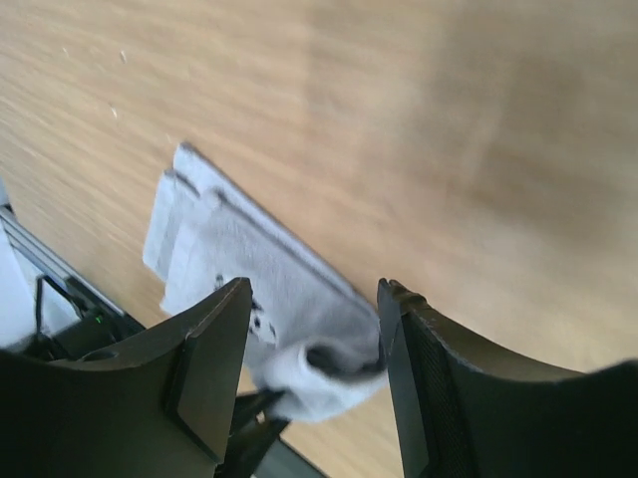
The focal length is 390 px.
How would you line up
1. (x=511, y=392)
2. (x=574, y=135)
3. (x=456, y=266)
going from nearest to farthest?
(x=511, y=392) < (x=574, y=135) < (x=456, y=266)

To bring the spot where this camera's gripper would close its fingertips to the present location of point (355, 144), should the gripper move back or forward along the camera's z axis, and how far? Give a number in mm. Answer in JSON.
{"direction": "forward", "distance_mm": 38}

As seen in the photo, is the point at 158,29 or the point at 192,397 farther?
the point at 158,29

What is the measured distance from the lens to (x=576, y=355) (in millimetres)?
168

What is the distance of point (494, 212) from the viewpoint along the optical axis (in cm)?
16.3

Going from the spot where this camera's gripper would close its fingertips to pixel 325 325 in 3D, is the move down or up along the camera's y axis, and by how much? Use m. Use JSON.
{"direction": "down", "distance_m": 0.036}

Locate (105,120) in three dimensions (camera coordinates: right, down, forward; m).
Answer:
(-0.175, -0.096, 0.315)

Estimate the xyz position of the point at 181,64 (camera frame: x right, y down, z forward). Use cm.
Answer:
(-8.4, -10.5, 23.4)

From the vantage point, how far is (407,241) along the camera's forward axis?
0.638ft

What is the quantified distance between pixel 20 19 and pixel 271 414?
15.03 inches

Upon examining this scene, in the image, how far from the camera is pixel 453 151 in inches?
6.37

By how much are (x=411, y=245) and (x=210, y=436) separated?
12.9 cm

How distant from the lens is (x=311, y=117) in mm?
196

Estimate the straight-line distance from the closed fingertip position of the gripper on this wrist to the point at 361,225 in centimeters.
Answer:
6.7

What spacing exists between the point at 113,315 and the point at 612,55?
0.538m

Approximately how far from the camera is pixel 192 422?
0.084 meters

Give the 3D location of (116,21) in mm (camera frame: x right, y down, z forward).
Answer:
(-134, -142, 253)

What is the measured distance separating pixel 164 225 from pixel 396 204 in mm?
216

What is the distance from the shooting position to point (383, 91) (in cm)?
16.8

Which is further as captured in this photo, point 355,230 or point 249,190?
point 249,190

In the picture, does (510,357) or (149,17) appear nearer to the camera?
(510,357)

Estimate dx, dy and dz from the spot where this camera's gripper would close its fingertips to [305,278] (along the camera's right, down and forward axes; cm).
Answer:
(-0.7, 0.7, 9.6)

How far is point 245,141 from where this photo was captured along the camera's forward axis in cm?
23.0

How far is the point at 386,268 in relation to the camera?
8.25 inches

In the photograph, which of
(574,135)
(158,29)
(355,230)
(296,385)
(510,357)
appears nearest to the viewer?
(510,357)

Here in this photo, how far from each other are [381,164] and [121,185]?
0.262m

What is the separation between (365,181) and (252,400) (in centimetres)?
18.2
